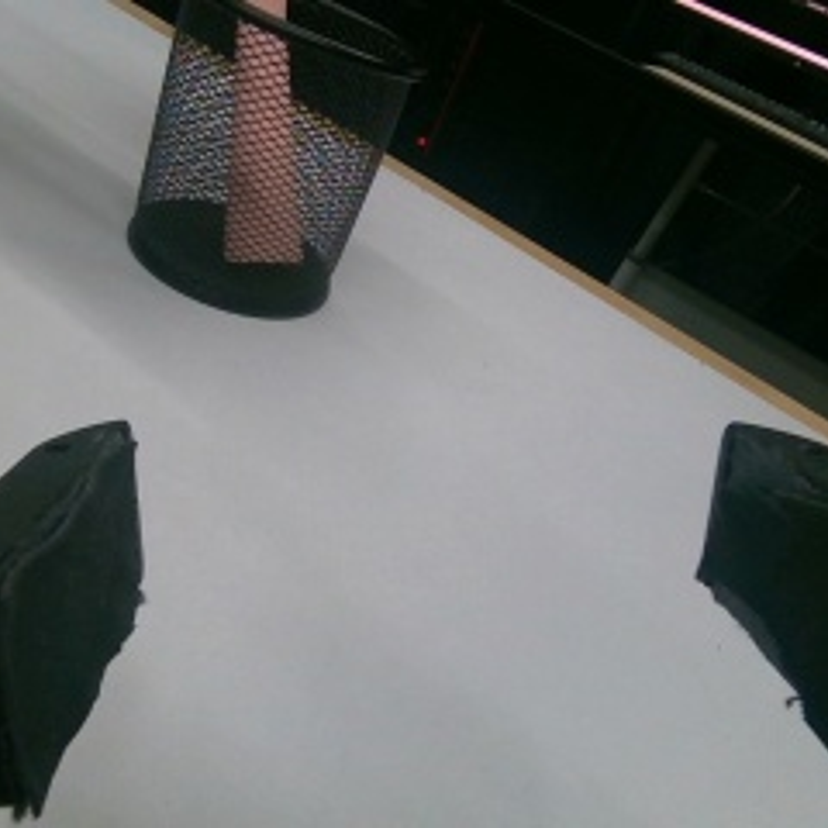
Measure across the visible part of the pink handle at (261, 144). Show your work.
Physical size ≈ 2.0 cm
Edge pixels: (232, 144), (294, 144)
Size in the image = 294 - 232 = 62 px
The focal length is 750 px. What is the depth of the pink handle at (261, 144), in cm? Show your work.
Distance = focal length × physical size / size in the image = 750 × 2.0 / 62 = 24.2 cm
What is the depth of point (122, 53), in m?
0.48
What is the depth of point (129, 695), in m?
0.15
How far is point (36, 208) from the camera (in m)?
0.28
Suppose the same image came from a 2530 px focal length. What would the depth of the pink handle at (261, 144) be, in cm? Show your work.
Distance = focal length × physical size / size in the image = 2530 × 2.0 / 62 = 81.6 cm
